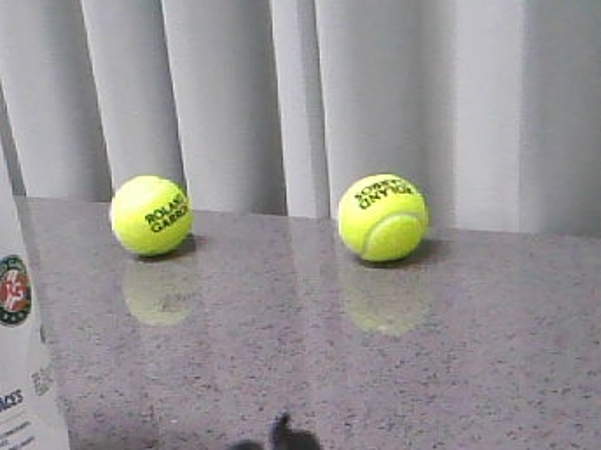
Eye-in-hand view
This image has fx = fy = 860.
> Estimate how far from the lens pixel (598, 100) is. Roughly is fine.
Maybe 0.67m.
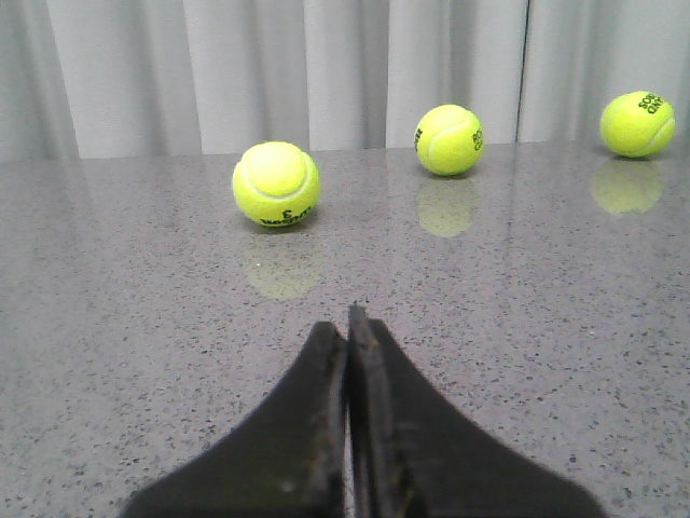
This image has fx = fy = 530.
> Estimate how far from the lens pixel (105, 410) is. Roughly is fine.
Maybe 0.23m.
